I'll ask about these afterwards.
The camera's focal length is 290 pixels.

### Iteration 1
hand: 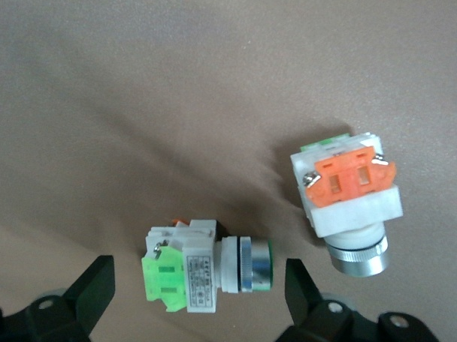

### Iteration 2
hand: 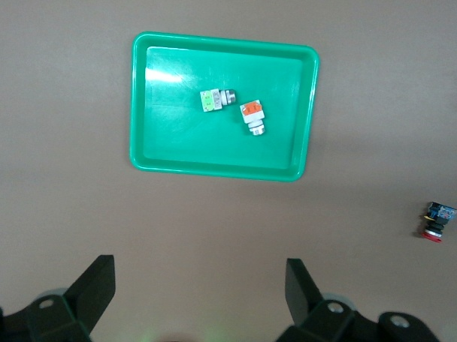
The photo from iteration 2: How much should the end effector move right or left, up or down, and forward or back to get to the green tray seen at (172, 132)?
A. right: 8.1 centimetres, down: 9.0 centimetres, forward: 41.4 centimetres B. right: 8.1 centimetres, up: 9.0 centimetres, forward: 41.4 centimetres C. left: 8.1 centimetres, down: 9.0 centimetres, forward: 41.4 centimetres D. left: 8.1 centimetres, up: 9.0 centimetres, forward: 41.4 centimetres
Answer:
D
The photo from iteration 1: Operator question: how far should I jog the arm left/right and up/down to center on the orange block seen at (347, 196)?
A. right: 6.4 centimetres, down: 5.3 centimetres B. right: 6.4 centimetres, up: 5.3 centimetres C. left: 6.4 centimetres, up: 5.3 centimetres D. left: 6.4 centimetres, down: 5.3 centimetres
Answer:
B
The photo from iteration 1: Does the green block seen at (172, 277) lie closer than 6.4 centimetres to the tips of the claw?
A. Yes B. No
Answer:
A
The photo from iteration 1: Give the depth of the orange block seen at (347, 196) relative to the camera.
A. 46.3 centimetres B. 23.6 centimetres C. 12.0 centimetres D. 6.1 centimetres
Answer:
C
